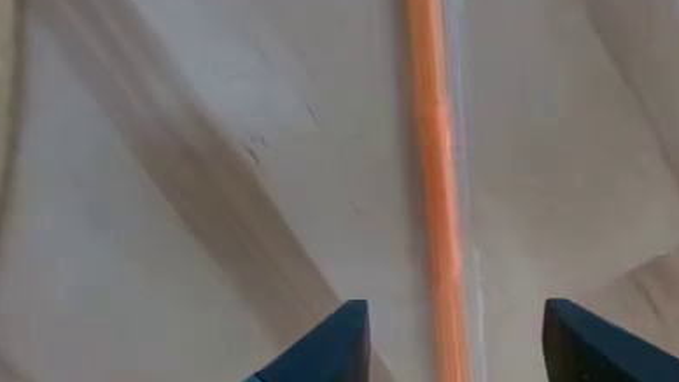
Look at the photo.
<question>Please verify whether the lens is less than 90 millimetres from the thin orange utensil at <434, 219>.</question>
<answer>no</answer>
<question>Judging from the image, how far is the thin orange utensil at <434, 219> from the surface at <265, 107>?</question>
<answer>45 millimetres</answer>
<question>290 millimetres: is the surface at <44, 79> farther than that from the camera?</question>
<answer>no</answer>
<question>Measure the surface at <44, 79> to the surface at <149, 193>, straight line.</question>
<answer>30 millimetres</answer>
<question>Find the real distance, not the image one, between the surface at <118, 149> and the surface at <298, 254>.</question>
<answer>44 millimetres</answer>
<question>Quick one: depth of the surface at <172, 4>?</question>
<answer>124 millimetres</answer>
